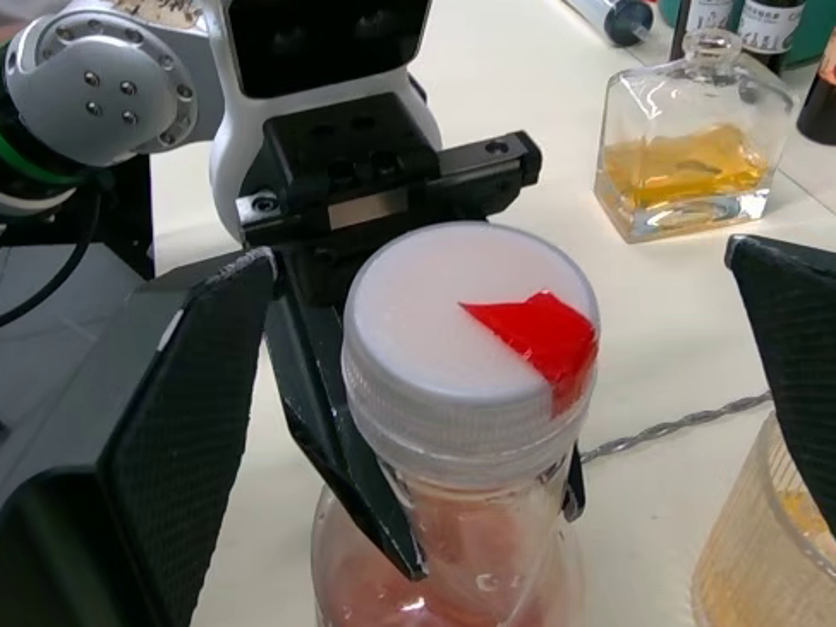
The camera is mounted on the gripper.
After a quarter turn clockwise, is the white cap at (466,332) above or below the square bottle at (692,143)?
Above.
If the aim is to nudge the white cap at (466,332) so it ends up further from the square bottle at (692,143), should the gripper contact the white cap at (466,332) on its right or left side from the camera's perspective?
Right.
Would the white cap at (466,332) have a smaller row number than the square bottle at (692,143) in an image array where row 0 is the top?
No.
